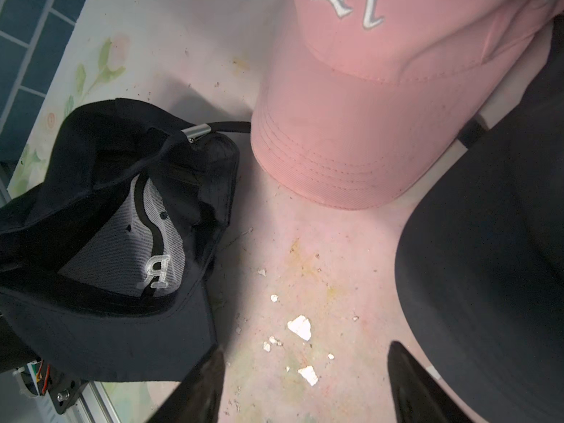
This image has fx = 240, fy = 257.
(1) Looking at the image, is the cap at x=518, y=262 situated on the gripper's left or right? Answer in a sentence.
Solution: Horizontally, the cap at x=518, y=262 is offset from the gripper to the right.
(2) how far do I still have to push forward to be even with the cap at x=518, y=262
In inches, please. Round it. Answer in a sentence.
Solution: Looking down the gripper's axis, the fingertips are behind the cap at x=518, y=262 by 2 in.
